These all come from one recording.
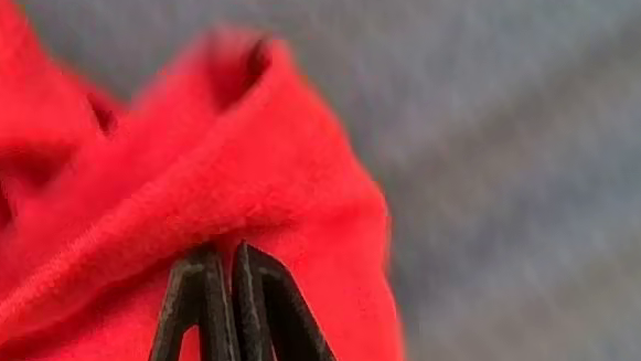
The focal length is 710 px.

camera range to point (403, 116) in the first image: 17.1 centimeters.
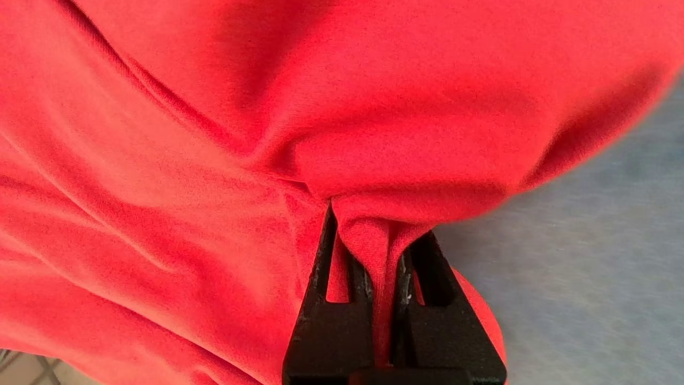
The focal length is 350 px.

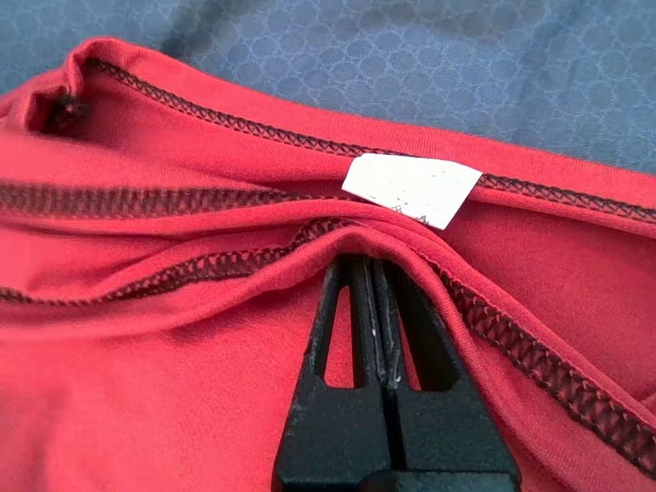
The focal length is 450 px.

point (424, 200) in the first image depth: 17.3 centimeters.
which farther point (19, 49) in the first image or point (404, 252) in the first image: Point (404, 252) in the first image.
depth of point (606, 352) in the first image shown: 18.3 centimeters.
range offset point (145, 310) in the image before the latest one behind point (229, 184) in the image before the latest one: 2.8 centimeters.
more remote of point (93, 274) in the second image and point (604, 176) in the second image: Point (93, 274) in the second image.
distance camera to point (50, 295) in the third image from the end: 11.9 centimeters.
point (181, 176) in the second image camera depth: 12.1 centimeters.
